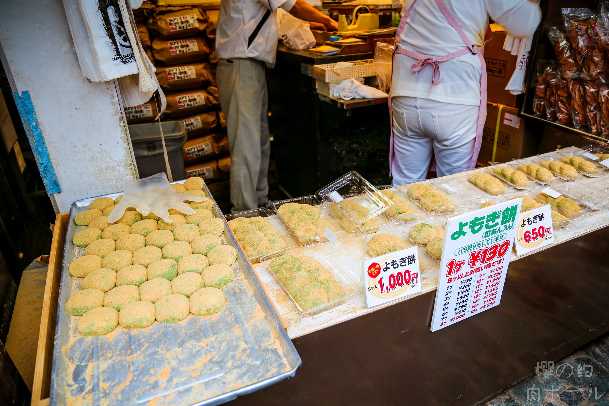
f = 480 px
**Question:** narrower than 0.3 meters, the plastic food tray at column 329, row 267? (yes/no)
**Answer:** yes

**Question:** What is the real-world size of the hanging snack package at column 581, row 36 at its longest in m? A rough figure will do.
**Answer:** 0.3

**Question:** Can u tell how long the white plastic basket is
[m] A rough figure will do.
**Answer:** 0.3

